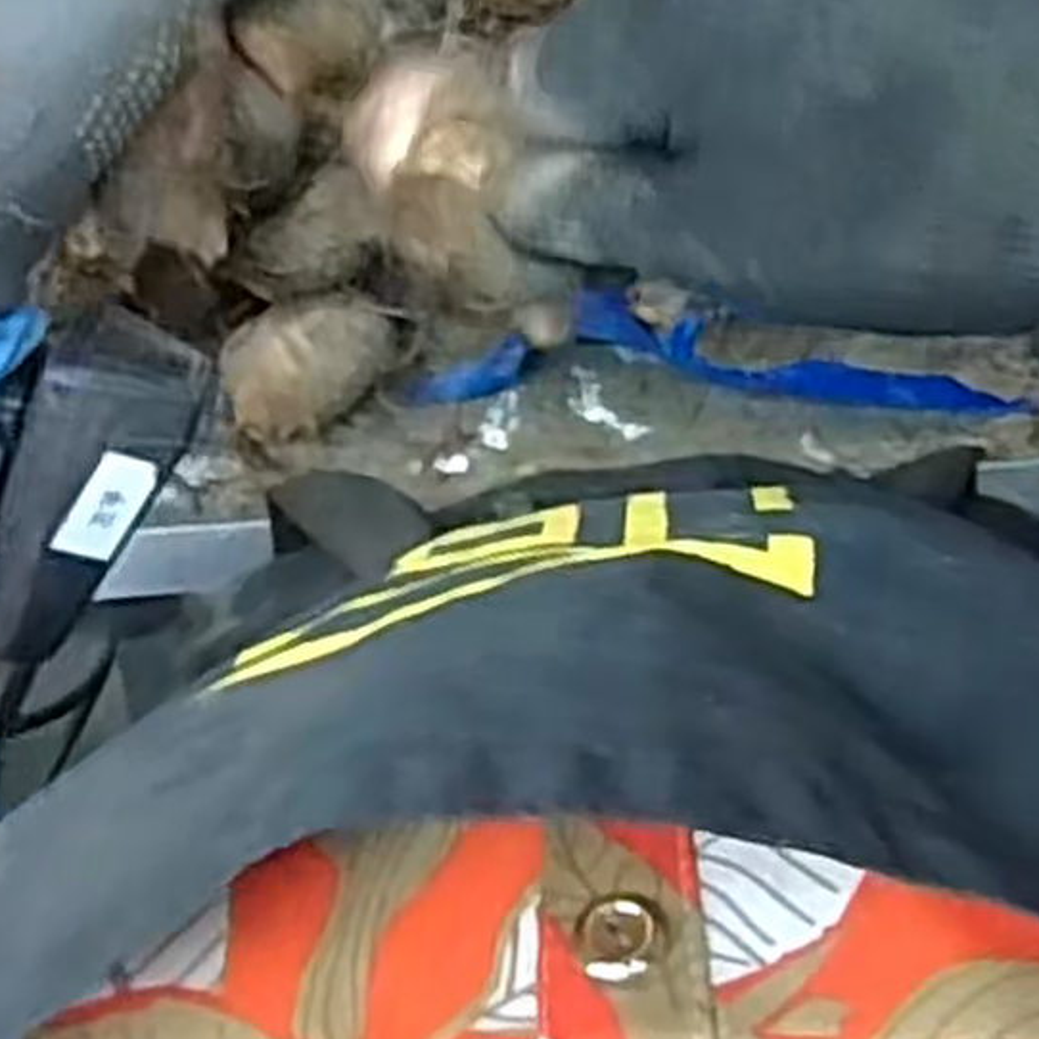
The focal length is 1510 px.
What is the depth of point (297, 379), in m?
0.415
